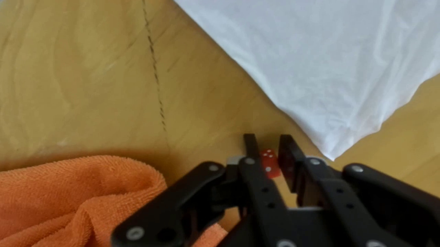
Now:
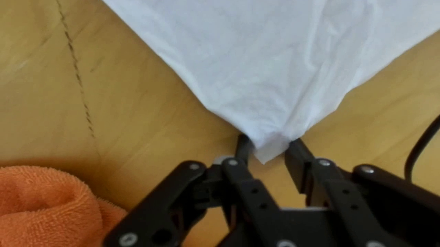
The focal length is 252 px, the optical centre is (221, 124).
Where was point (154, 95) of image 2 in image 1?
[221, 92]
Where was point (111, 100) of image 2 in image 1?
[183, 96]
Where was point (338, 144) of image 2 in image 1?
[397, 140]
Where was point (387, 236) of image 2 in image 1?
on the gripper
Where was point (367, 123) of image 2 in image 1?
[430, 119]
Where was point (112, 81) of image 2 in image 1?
[185, 80]
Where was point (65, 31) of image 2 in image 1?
[148, 35]
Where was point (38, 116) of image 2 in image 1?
[120, 111]
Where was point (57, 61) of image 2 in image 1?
[139, 62]
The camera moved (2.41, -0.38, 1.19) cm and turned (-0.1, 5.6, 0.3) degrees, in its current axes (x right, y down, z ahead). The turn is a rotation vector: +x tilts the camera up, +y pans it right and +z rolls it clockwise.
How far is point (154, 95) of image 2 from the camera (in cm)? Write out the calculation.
In image 1: (221, 92)
Lens distortion: small
Without the rotation = (221, 92) rotated by (0.1, -5.6, -0.3) degrees = (196, 91)
Disparity in x = 196 - 154 = 42 px
Pixels from centre = 196 - 221 = -25 px
Depth = (focal length * move right - pixels from centre * move ahead) / disparity = (252 * 2.41 - (-25) * 1.19) / 42 = (607.32 - (-29.75)) / 42 = 637.07 / 42 = 15.2 cm
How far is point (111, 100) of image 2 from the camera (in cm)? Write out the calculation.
In image 1: (183, 96)
Lens distortion: small
Without the rotation = (183, 96) rotated by (0.1, -5.6, -0.3) degrees = (157, 95)
Disparity in x = 157 - 111 = 46 px
Pixels from centre = 157 - 221 = -64 px
Depth = (focal length * move right - pixels from centre * move ahead) / disparity = (252 * 2.41 - (-64) * 1.19) / 46 = (607.32 - (-76.16)) / 46 = 683.48 / 46 = 14.9 cm
